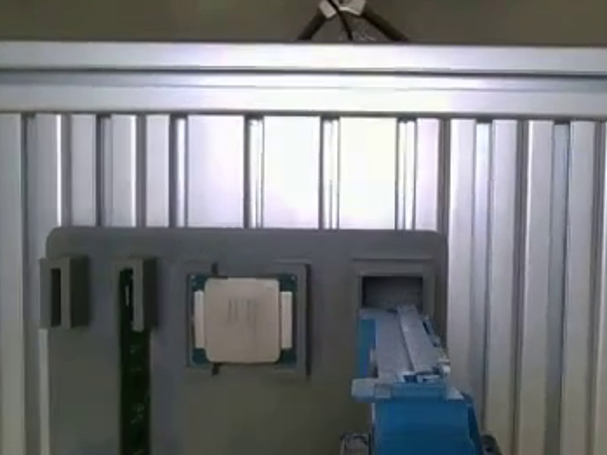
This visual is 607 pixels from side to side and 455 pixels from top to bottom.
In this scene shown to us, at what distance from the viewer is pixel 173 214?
36.5cm

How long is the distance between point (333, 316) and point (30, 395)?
16.7 centimetres

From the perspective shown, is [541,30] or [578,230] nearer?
[578,230]

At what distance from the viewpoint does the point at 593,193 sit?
0.34 metres

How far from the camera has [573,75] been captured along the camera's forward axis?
0.34 meters

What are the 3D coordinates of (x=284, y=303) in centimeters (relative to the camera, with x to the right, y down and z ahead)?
(-0.9, 3.8, 34.1)

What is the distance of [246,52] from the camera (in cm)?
35.7

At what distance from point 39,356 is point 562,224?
0.932 ft

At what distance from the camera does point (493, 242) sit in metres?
0.35

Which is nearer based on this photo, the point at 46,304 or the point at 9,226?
the point at 46,304

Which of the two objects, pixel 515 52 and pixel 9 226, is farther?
pixel 9 226

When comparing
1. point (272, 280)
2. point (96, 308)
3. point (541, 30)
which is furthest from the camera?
point (541, 30)

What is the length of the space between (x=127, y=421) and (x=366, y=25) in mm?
649

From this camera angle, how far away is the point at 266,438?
357 millimetres

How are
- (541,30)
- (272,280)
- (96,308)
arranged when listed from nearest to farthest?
(272,280) < (96,308) < (541,30)

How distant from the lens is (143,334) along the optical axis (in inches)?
13.92

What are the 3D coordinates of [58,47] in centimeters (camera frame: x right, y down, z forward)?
(-12.6, -9.3, 36.9)

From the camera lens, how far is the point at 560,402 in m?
0.34

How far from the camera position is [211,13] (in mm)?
1195

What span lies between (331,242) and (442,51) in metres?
0.11

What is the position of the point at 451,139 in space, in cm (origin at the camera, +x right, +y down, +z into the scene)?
(7.6, -4.5, 34.9)

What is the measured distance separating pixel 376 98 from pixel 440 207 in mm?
65

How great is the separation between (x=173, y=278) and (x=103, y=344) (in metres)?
0.05
